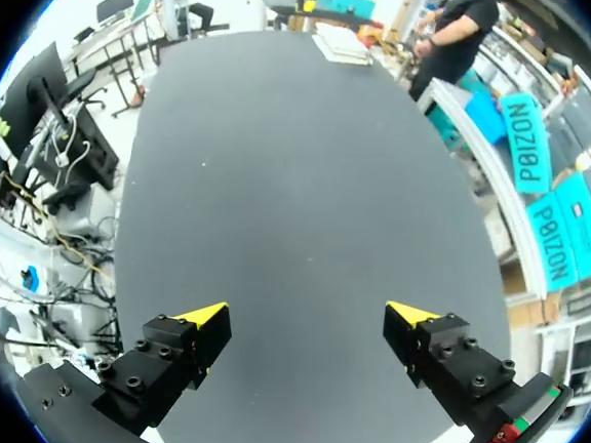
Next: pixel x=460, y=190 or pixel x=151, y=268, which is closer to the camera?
pixel x=151, y=268

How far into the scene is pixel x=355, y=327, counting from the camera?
24.5 centimeters

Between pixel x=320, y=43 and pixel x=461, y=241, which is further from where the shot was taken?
pixel x=320, y=43

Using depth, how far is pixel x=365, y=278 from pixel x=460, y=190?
32.6 centimeters

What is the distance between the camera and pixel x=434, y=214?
33.7 centimeters

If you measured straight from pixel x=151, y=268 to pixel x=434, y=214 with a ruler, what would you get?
45.7 centimeters

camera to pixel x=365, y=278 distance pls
27.3 centimeters

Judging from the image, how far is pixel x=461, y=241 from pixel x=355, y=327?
27.1 centimeters

